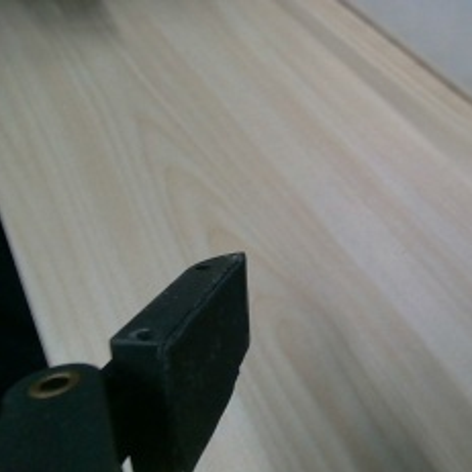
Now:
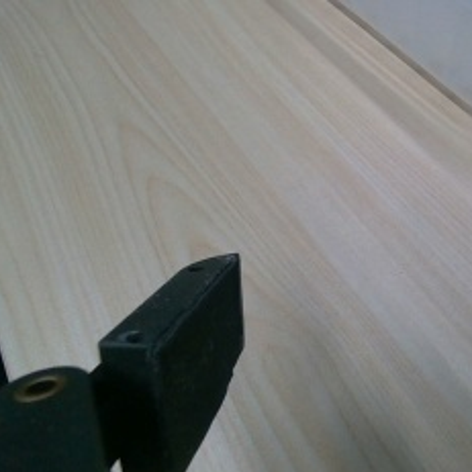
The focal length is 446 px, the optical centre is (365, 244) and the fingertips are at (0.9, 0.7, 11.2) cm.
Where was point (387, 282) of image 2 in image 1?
[391, 261]
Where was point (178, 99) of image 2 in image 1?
[192, 94]
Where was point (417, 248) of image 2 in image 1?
[420, 229]
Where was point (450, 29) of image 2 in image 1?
[449, 23]
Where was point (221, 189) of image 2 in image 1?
[235, 177]
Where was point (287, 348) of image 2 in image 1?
[299, 322]
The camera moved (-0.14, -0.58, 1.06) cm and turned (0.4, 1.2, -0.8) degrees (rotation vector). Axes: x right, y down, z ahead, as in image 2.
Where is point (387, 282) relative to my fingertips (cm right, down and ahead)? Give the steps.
Same point in image 1: (391, 261)
Lens distortion: small
Without the rotation = (391, 261) rotated by (-0.4, -1.2, 0.8) degrees = (381, 264)
Shift in y = 264 − 282 = -18 px
Pixels from centre = 264 − 244 = 20 px
Depth = (focal length × move down − pixels from centre × move ahead) / shift = (446 × (-0.58) − 20 × 1.06) / (-18) = (-258.68 − 21.2) / (-18) = -279.88 / (-18) = 15.5 cm
Right of the camera = (x − centre x) × depth / focal length = (387 − 365) × 15.5 / 446 = 0.8 cm
Down from the camera = (y − centre y) × depth / focal length = (282 − 244) × 15.5 / 446 = 1.3 cm
From the fingertips = (right, down, depth) − fingertips = (0.8, 1.3, 15.5) − (0.9, 0.7, 11.2) = (-0.1, 0.6, 4.3) cm
Between the fingers? no
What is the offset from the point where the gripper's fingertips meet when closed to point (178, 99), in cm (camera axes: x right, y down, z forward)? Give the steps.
Same point in image 1: (192, 94)
Lens distortion: small
Without the rotation = (192, 94) rotated by (-0.4, -1.2, 0.8) degrees = (184, 94)
Shift in x = 184 − 178 = 6 px, too small to triangulate
Depth ≈ 21.4 cm
Right of the camera = (x − centre x) × depth / focal length = (178 − 365) × 21.4 / 446 = -9.0 cm
Down from the camera = (y − centre y) × depth / focal length = (99 − 244) × 21.4 / 446 = -7.0 cm
From the fingertips = (right, down, depth) − fingertips = (-9.0, -7.0, 21.4) − (0.9, 0.7, 11.2) = (-9.9, -7.7, 10.2) cm
Between the fingers? no
